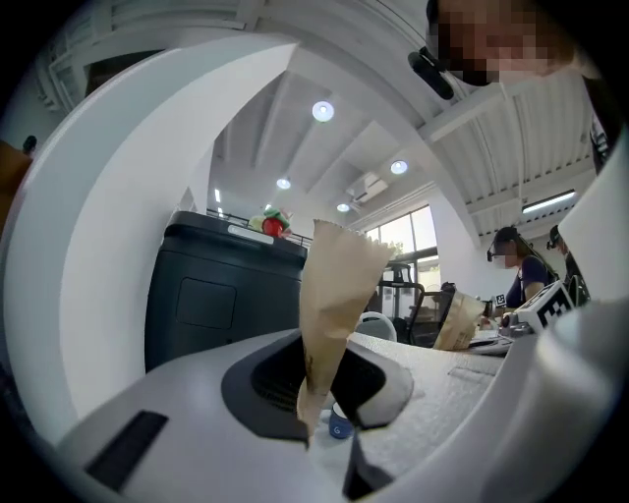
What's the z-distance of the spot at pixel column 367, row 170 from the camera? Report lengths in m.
5.029 m
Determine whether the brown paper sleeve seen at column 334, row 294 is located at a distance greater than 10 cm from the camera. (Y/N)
N
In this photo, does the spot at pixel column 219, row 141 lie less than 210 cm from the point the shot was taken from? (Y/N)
N
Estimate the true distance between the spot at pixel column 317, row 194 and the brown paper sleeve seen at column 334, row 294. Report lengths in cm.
695.6 cm
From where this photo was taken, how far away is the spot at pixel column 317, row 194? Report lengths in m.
6.488 m
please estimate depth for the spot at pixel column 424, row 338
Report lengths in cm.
114.5 cm
